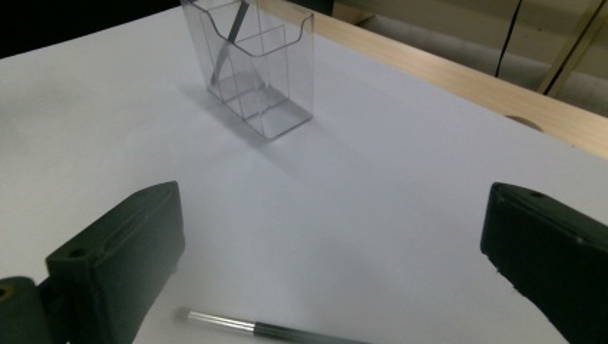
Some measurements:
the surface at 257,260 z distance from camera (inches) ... 8.3
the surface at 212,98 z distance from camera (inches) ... 13.5
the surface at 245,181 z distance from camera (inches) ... 10.2
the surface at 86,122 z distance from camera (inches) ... 12.6
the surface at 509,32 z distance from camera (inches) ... 46.2
